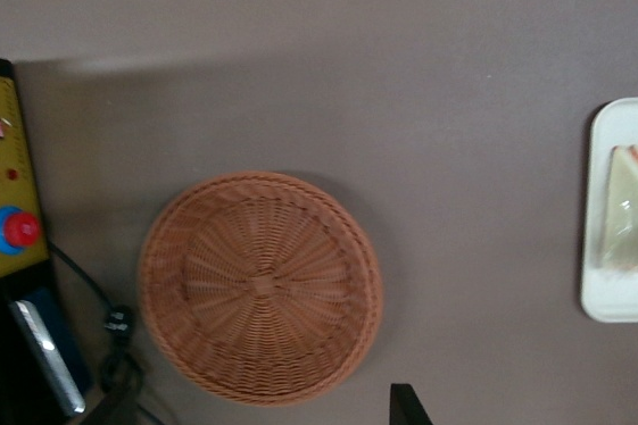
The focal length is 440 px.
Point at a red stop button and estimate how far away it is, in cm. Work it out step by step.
Position in the image: (21, 228)
Opposite edges: (21, 211), (21, 247)
Span in the image = 247 - 211 = 36 px
Physical span: about 4.3 cm
Distance from the camera = focal length * physical span / span in the image = 440 * 4.3 / 36 = 52.6 cm
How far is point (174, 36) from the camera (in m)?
0.536
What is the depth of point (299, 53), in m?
0.525
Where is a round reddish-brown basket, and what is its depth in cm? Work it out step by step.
Position in the image: (263, 299)
Opposite edges: (141, 288), (381, 288)
Span in the image = 381 - 141 = 240 px
Physical span: about 29.4 cm
Distance from the camera = focal length * physical span / span in the image = 440 * 29.4 / 240 = 53.9 cm
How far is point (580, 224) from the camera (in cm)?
52.8
